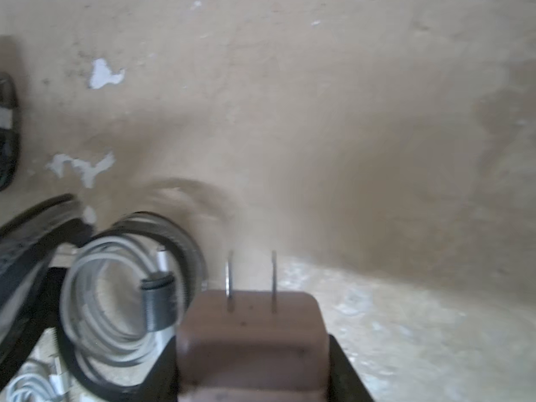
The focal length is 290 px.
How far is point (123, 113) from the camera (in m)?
0.205
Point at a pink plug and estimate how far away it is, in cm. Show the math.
Position in the image: (251, 347)
Opposite edges: (177, 352), (328, 349)
Span in the image = √((328 - 177)² + (352 - 349)²) = 151 px
Actual span ≈ 3.8 cm
Depth = focal length × actual span / span in the image = 290 × 3.8 / 151 = 7.3 cm
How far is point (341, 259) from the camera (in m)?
0.154
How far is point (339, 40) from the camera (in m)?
0.157
